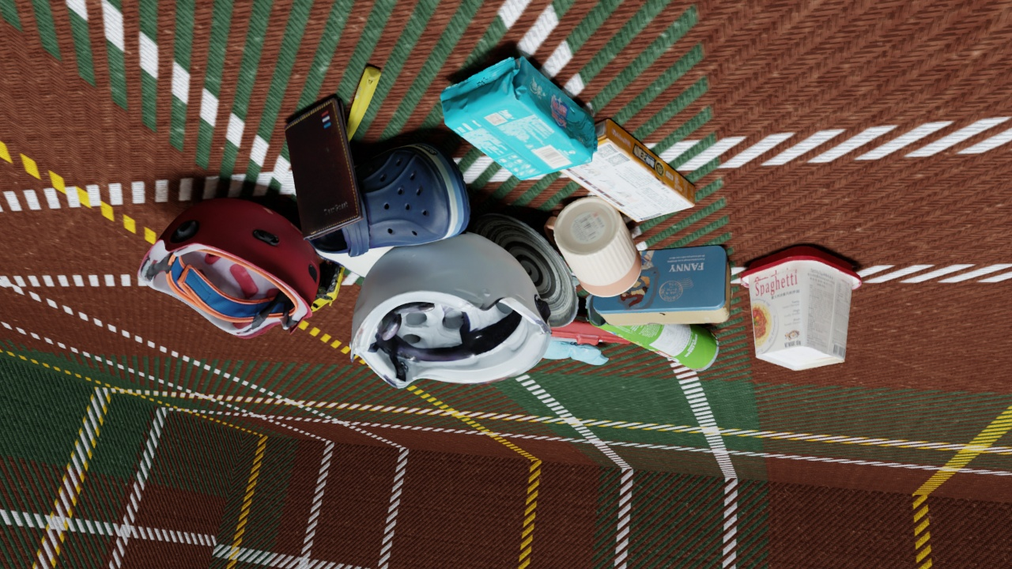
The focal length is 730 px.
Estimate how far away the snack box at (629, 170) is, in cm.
74.5
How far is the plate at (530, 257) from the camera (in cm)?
92.5
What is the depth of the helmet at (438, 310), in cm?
88.0
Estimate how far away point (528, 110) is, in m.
0.633
